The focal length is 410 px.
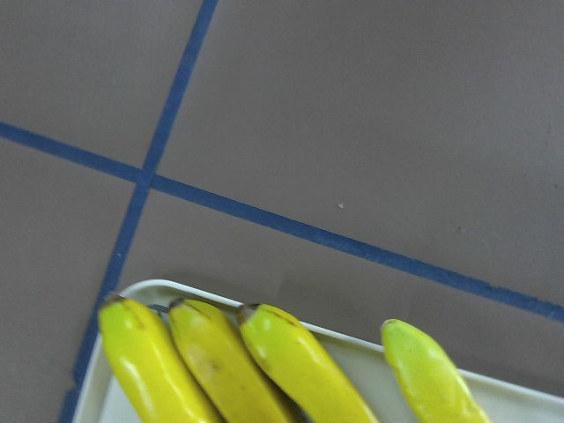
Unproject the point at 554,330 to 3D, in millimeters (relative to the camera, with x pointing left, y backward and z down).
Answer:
(-174, -261, 74)

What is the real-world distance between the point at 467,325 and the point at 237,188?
0.17m

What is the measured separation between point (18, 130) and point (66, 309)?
0.408 ft

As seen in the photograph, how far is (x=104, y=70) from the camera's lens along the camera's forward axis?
27.8 cm

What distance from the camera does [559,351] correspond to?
0.852 feet

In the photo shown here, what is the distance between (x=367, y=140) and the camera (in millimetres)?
273

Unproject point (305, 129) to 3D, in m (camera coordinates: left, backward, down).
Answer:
(-0.015, -0.274, -0.056)

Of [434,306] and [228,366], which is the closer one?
[228,366]

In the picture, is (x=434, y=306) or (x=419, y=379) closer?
(x=419, y=379)

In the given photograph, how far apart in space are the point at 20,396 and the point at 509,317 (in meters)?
0.32

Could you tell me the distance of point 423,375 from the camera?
8.34 inches

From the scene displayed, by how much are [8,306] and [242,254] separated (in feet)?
0.51

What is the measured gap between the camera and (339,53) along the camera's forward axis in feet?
0.92

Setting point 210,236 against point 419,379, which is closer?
point 419,379

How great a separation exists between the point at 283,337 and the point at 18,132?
0.22 meters

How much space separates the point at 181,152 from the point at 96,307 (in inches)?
4.50

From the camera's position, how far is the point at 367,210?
269 mm

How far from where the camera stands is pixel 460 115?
27.5cm

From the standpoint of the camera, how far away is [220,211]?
269mm

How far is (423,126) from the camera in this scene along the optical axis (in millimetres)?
274

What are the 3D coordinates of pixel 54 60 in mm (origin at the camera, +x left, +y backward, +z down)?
(156, -279, -105)
